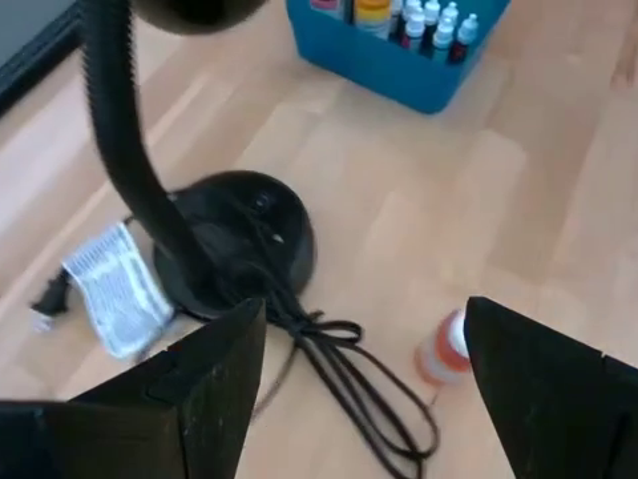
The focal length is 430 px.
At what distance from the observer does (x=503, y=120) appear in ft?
1.35

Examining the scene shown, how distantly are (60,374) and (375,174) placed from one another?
0.974 feet

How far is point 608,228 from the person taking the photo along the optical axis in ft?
1.18

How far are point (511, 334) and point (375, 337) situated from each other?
0.25 m

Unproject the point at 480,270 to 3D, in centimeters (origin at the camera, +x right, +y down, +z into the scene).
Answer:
(12.9, 2.5, 34.5)

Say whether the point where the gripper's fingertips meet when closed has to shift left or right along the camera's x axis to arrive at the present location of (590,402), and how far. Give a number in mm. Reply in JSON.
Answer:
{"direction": "right", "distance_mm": 29}

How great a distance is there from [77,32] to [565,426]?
55.3 centimetres

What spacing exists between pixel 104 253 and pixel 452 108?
13.23 inches

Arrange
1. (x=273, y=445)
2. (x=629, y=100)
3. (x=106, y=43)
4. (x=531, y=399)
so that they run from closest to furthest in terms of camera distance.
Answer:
(x=531, y=399) < (x=106, y=43) < (x=273, y=445) < (x=629, y=100)

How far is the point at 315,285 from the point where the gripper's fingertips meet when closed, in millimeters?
232

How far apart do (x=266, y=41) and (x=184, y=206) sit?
0.23 meters

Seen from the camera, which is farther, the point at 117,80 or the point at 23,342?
the point at 23,342

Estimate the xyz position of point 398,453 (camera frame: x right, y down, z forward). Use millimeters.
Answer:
(52, 142, 284)

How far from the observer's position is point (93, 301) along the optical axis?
317mm

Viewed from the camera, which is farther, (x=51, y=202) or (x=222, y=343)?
(x=51, y=202)

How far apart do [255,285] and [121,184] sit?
0.12 meters

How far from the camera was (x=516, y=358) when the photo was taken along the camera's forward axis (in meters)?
0.08

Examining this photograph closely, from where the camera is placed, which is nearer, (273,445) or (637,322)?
(273,445)

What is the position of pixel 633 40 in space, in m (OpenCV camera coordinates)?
(0.332, -0.210, 0.457)

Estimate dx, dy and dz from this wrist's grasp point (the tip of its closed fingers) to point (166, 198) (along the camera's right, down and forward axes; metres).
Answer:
(-0.090, -0.042, 0.119)

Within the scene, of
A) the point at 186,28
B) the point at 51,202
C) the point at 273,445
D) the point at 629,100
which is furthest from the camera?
the point at 629,100

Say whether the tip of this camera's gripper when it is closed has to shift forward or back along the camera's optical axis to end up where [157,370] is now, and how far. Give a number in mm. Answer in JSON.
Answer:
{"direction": "back", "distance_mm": 43}

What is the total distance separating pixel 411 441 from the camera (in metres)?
0.29

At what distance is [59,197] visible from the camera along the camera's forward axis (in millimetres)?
379

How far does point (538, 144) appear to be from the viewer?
0.40 m

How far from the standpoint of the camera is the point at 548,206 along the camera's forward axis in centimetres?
37.0

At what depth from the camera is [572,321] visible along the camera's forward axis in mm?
326
